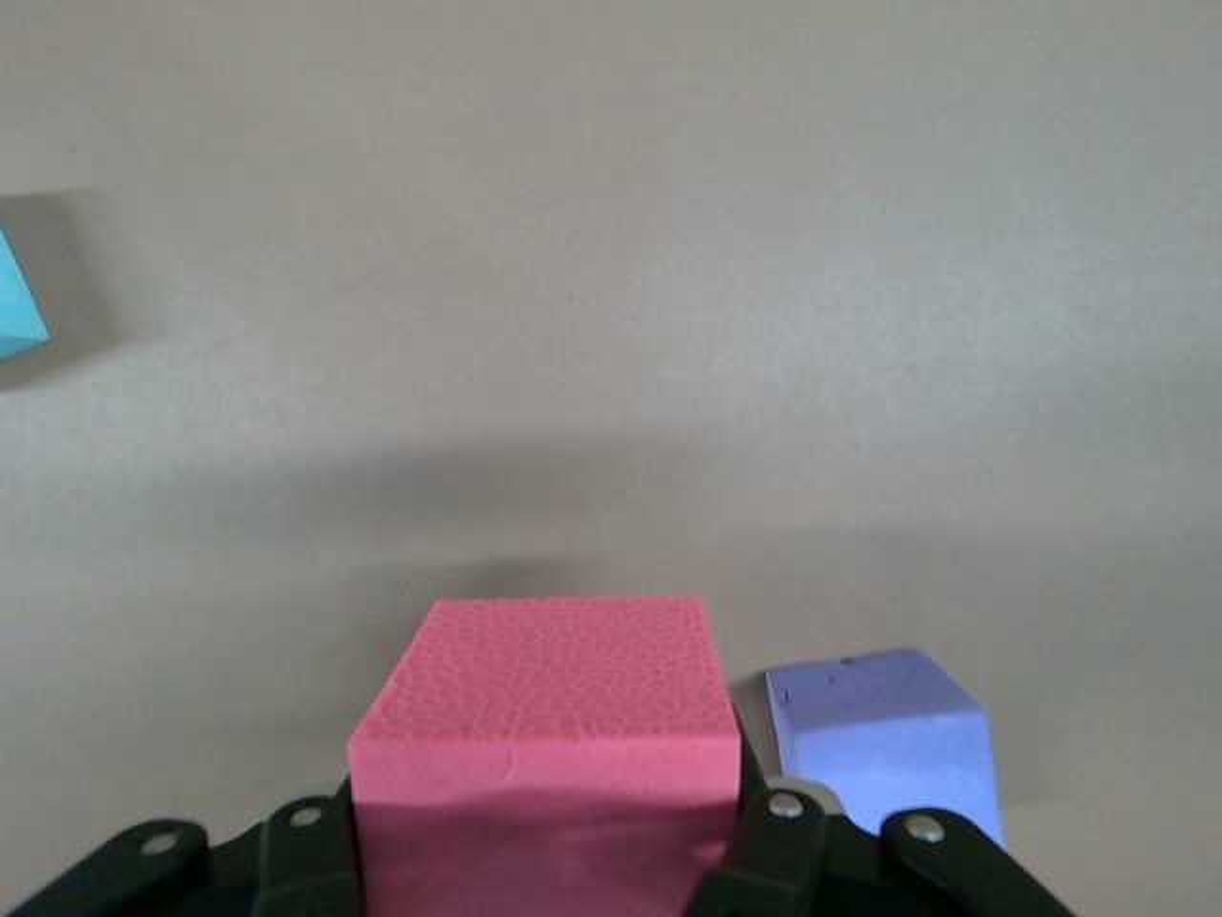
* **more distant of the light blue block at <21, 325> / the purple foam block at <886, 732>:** light blue block
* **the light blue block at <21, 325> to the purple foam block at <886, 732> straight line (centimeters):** 35
